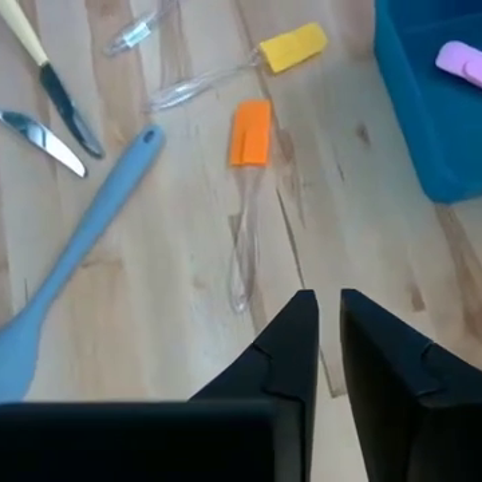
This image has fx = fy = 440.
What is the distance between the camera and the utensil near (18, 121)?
Around 370 mm.
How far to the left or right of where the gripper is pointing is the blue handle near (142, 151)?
Around 134 mm to the left.
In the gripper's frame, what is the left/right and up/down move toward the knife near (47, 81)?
The sideways and vertical offset from the gripper's axis to the knife near (47, 81) is 228 mm to the left and 51 mm up.
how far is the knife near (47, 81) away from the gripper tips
Estimated at 387 mm.
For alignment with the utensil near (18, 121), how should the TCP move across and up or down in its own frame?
I'd say 247 mm to the left and 19 mm up.
